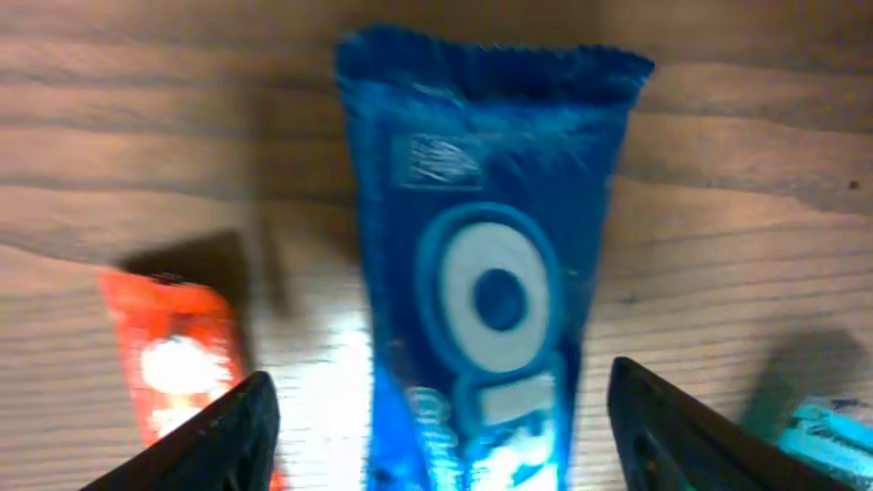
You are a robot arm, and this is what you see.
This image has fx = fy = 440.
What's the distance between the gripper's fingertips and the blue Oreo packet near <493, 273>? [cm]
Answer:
That's about 3.4 cm.
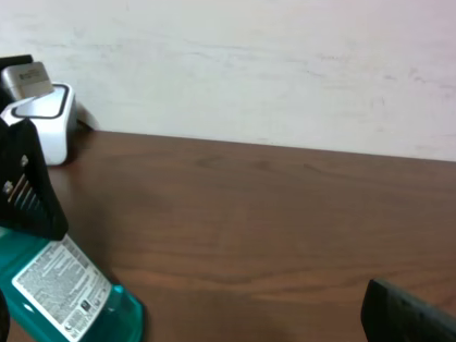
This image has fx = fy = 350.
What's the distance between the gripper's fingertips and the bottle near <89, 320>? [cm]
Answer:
That's about 14.6 cm.
